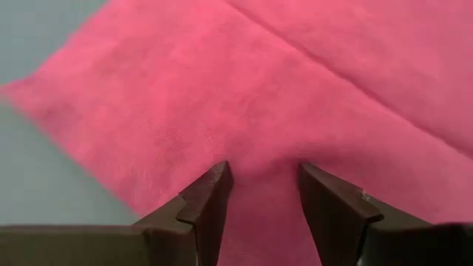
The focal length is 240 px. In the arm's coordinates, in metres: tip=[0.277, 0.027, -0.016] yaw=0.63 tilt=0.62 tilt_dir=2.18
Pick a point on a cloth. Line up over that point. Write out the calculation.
Cloth: at (262, 185)
Spot straight below the gripper: (260, 177)
Error right in the picture ≈ 0.000 m
Error up in the picture ≈ -0.003 m
Picture right, in the arm's axes = (cos(yaw), sin(yaw)) = (cos(0.63), sin(0.63)) = (0.808, 0.589)
Picture up, in the arm's axes = (-sin(yaw), cos(yaw)) = (-0.589, 0.808)
Move = error right × picture right + error up × picture up = 0.000 × (0.808, 0.589) + (-0.003) × (-0.589, 0.808) = (0.002, -0.002) m
Goal = tip + move = (0.277, 0.027) + (0.002, -0.002) = (0.279, 0.025) m
Distance to move = √(0.002² + (-0.002)²) = 0.003 m
Lined up before moving (within 0.02 m)? 0.003 < 0.02, so yes
